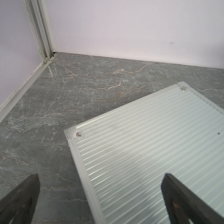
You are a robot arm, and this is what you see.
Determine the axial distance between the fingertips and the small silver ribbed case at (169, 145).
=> about 4.6 centimeters
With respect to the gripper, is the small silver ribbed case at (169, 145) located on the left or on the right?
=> right
